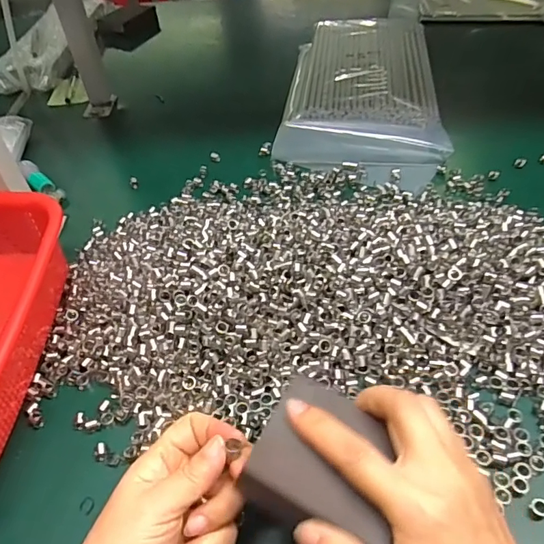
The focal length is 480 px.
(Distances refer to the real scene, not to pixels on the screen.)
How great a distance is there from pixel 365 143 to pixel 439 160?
0.091 meters

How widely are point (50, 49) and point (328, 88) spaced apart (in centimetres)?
52.7

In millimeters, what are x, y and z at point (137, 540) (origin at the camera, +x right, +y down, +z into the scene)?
(-67, 132, 237)

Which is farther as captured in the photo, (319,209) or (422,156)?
(422,156)

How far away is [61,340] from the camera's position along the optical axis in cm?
41.7

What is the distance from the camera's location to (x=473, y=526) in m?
0.215

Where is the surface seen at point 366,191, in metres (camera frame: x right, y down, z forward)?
(0.106, -0.091, 0.538)

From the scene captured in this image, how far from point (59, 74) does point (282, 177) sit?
0.507 m

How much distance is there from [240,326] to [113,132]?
1.627 feet

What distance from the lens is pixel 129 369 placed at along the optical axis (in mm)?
385

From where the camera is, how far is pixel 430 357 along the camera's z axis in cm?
37.4

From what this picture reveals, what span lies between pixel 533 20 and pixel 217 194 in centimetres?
67.7

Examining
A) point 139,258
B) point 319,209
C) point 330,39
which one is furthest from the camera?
point 330,39

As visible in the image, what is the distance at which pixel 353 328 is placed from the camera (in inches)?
15.12

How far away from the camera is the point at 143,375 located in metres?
0.379

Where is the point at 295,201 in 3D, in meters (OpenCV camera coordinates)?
(0.026, -0.079, 0.535)

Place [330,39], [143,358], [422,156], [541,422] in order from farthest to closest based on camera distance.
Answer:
[330,39], [422,156], [143,358], [541,422]

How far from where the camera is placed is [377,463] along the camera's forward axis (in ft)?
0.737

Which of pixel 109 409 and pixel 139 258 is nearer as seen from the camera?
pixel 109 409

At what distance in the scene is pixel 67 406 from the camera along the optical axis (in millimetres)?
383

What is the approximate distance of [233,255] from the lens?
1.385 ft

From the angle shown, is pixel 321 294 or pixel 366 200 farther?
pixel 366 200

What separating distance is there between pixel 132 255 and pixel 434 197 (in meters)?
0.320
